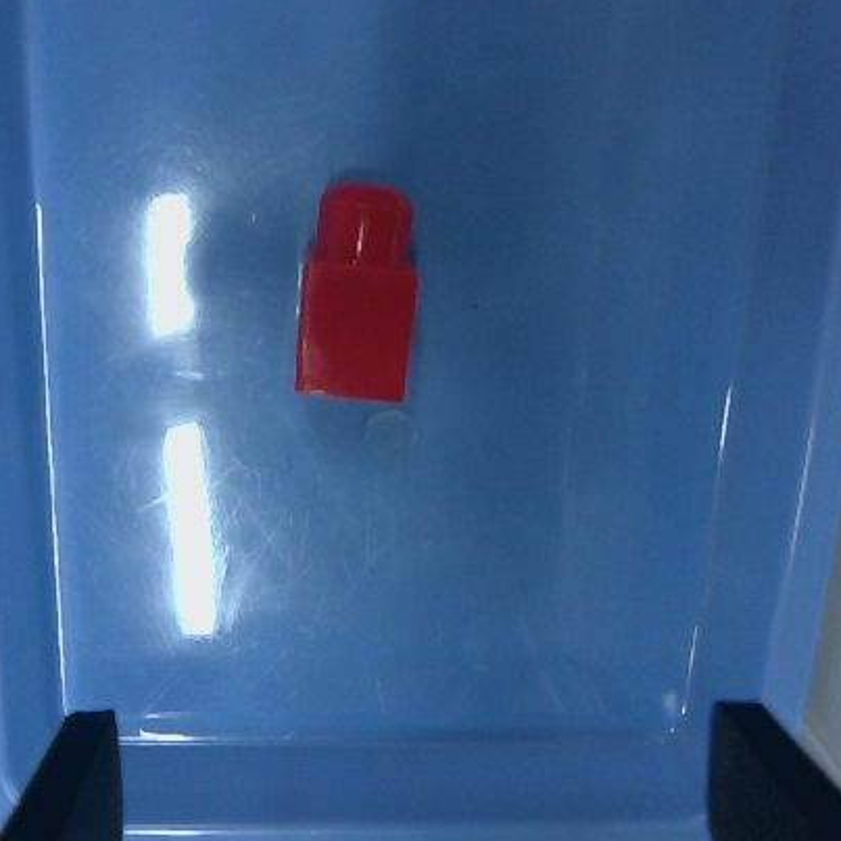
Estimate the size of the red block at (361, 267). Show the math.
Real size ~ 5.9 cm
Endpoints: (347, 398), (371, 186)
Size in the image = sqrt((371 - 347)**2 + (398 - 186)**2) = 213 px
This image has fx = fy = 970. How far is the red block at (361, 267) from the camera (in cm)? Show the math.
Distance = focal length * real size / size in the image = 970 * 5.9 / 213 = 26.9 cm
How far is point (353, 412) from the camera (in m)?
0.305
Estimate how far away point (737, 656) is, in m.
0.310
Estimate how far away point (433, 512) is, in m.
0.315
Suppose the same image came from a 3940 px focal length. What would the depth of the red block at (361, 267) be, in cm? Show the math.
Distance = focal length * real size / size in the image = 3940 * 5.9 / 213 = 109.1 cm
